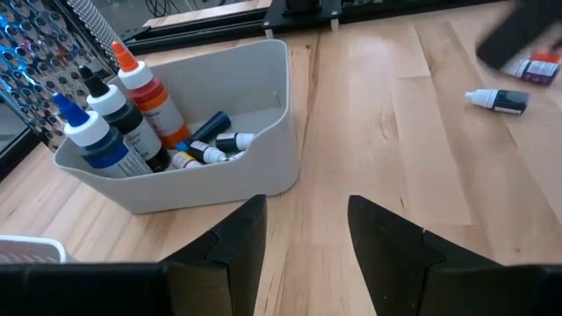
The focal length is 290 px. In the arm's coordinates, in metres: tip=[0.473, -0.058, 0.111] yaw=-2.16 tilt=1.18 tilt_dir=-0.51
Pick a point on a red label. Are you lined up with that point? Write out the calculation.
Red label: pixel (546, 56)
Where the gripper would land if lowered vertically: (330, 314)
Offset right in the image ≈ 0.242 m
Offset up in the image ≈ 0.210 m
Image right, in the arm's axes = (cos(yaw), sin(yaw)) = (cos(-2.16), sin(-2.16)) = (-0.556, -0.831)
Image up, in the arm's axes = (-sin(yaw), cos(yaw)) = (0.831, -0.556)
Move = offset right * image right + offset up * image up = 0.242 * (-0.556, -0.831) + 0.210 * (0.831, -0.556) = (0.040, -0.318) m
Goal = tip + move = (0.473, -0.058) + (0.040, -0.318) = (0.513, -0.376) m
Distance to move = sqrt(0.040^2 + (-0.318)^2) = 0.321 m
Lined up (within 0.02 m)? 0.321 >= 0.02, so no
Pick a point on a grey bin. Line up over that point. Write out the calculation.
Grey bin: pixel (219, 167)
Where the gripper would land if lowered vertically: (330, 314)
Offset right in the image ≈ -0.070 m
Offset up in the image ≈ 0.090 m
Image right, in the arm's axes = (cos(yaw), sin(yaw)) = (cos(-2.16), sin(-2.16)) = (-0.556, -0.831)
Image up, in the arm's axes = (-sin(yaw), cos(yaw)) = (0.831, -0.556)
Move = offset right * image right + offset up * image up = -0.070 * (-0.556, -0.831) + 0.090 * (0.831, -0.556) = (0.114, 0.008) m
Goal = tip + move = (0.473, -0.058) + (0.114, 0.008) = (0.587, -0.050) m
Distance to move = sqrt(0.114^2 + 0.008^2) = 0.114 m
Lined up to begin with (within 0.02 m)? 0.114 >= 0.02, so no
